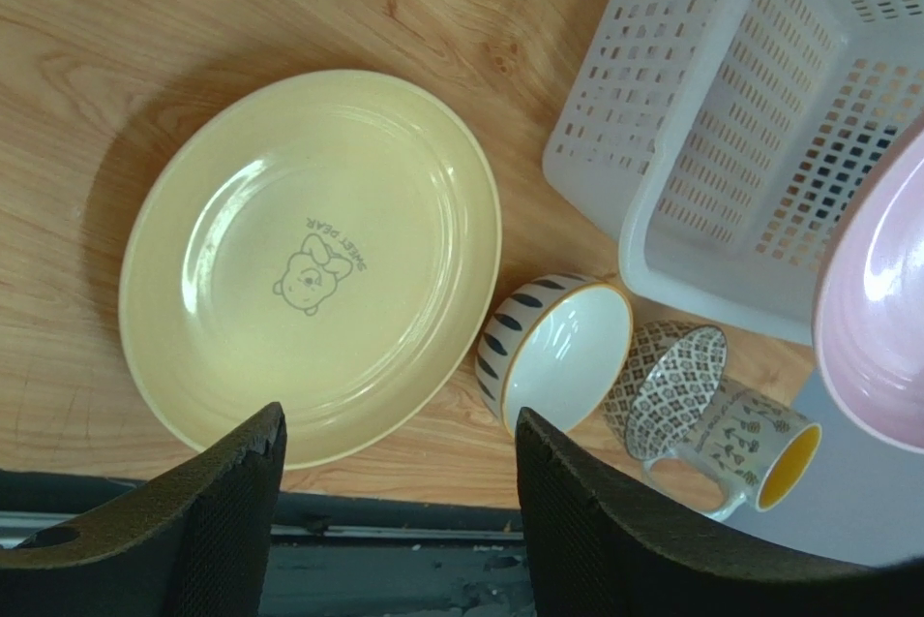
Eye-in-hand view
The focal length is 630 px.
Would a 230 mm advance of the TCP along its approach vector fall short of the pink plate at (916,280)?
no
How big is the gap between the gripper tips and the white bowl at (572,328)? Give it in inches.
11.3 in
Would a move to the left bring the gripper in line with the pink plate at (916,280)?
no
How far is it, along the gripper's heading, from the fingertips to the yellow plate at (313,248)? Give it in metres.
0.151 m
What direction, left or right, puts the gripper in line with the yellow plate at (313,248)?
left
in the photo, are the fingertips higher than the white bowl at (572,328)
no
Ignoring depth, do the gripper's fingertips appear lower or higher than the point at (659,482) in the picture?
higher
